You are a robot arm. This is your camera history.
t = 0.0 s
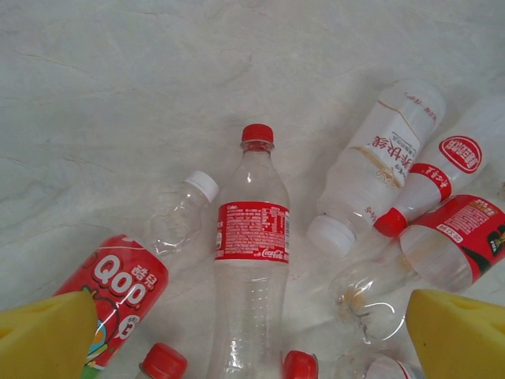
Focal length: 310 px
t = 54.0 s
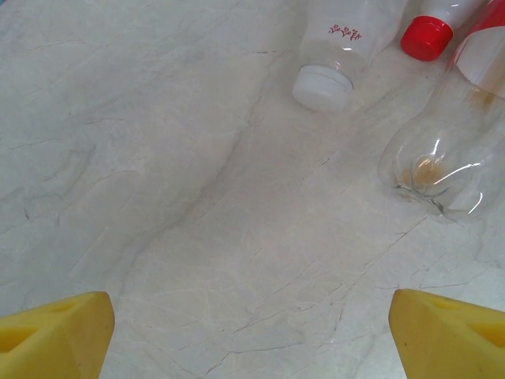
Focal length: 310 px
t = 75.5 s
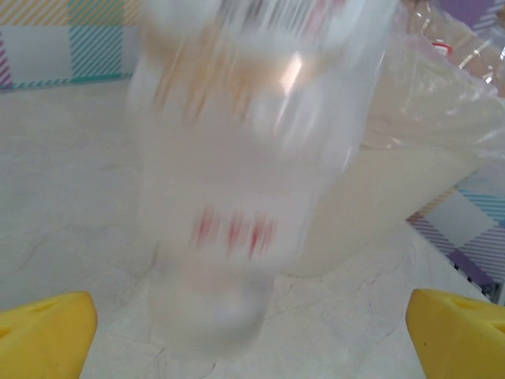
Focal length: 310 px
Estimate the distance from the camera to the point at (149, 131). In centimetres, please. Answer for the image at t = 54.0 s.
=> 29.6 centimeters
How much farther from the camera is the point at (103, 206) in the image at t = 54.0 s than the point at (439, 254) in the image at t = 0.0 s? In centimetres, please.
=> 4.2 centimeters
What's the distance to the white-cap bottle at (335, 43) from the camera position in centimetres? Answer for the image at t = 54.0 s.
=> 20.0 centimeters
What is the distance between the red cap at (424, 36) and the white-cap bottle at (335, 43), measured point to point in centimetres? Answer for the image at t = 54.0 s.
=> 7.0 centimeters
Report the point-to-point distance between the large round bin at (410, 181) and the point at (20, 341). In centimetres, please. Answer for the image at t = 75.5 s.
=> 26.2 centimeters
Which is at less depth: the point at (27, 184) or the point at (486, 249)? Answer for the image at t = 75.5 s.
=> The point at (27, 184)
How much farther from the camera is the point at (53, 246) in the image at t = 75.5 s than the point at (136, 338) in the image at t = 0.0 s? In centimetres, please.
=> 7.6 centimeters
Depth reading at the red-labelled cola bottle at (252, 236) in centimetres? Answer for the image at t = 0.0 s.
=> 23.4 centimeters
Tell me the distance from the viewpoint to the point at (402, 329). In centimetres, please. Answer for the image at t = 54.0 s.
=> 8.8 centimeters
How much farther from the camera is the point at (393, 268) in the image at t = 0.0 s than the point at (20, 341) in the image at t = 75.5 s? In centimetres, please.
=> 20.8 centimeters
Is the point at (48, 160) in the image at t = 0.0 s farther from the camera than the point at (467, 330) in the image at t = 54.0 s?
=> Yes
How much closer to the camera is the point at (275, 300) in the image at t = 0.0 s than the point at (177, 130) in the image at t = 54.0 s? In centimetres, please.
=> 4.4 centimeters
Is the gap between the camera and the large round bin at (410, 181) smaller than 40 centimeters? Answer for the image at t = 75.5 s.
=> Yes
